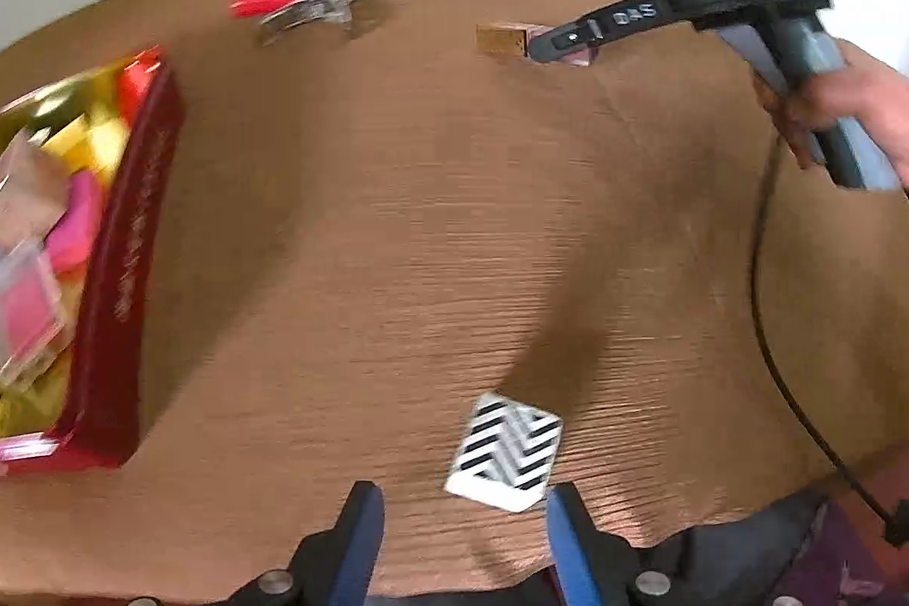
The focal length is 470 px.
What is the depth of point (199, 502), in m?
0.161
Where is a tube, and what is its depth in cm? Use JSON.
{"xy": [502, 40], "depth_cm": 27.2}
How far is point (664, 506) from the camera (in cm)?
18.5
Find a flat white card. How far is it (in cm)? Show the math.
Location: (506, 451)
Edge pixels: (489, 505), (524, 404)
Apparent size = sqrt((524 - 489)**2 + (505 - 404)**2) = 107 px
Actual size ~ 4.2 cm
Distance = focal length * actual size / apparent size = 470 * 4.2 / 107 = 18.4 cm
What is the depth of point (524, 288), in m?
0.211
